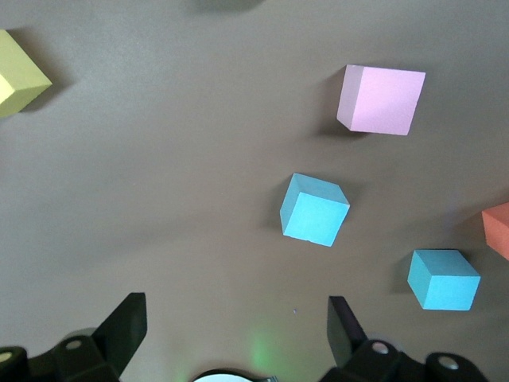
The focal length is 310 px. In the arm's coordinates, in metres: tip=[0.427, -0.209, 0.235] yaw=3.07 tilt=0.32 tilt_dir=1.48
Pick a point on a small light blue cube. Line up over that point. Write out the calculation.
Small light blue cube: at (315, 206)
Spot straight below the gripper: (248, 165)
Gap right in the image ≈ 0.075 m
Gap up in the image ≈ -0.031 m
Image right, in the arm's axes = (cos(yaw), sin(yaw)) = (cos(3.07), sin(3.07)) = (-0.997, 0.072)
Image up, in the arm's axes = (-sin(yaw), cos(yaw)) = (-0.072, -0.997)
Move = gap right * image right + gap up * image up = 0.075 * (-0.997, 0.072) + (-0.031) * (-0.072, -0.997) = (-0.073, 0.036) m
Goal = tip + move = (0.427, -0.209) + (-0.073, 0.036) = (0.354, -0.173) m
Length of the move = sqrt((-0.073)^2 + 0.036^2) = 0.081 m
Already lined up (within 0.02 m)? 0.081 >= 0.02, so no
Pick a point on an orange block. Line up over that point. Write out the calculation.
Orange block: at (495, 216)
Spot straight below the gripper: (248, 165)
Gap right in the image ≈ 0.317 m
Gap up in the image ≈ -0.069 m
Image right, in the arm's axes = (cos(yaw), sin(yaw)) = (cos(3.07), sin(3.07)) = (-0.997, 0.072)
Image up, in the arm's axes = (-sin(yaw), cos(yaw)) = (-0.072, -0.997)
Move = gap right * image right + gap up * image up = 0.317 * (-0.997, 0.072) + (-0.069) * (-0.072, -0.997) = (-0.311, 0.092) m
Goal = tip + move = (0.427, -0.209) + (-0.311, 0.092) = (0.116, -0.117) m
Length of the move = sqrt((-0.311)^2 + 0.092^2) = 0.324 m
Already lined up (within 0.02 m)? 0.324 >= 0.02, so no
